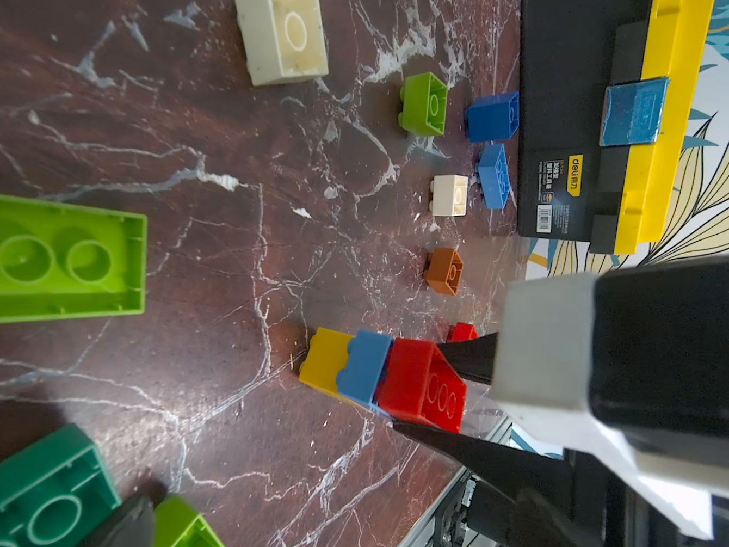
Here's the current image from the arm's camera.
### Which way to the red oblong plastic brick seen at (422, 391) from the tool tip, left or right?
Right.

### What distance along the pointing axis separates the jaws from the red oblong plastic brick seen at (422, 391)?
About 2.4 inches.

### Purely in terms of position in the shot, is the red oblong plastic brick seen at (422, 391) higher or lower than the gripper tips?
Higher.

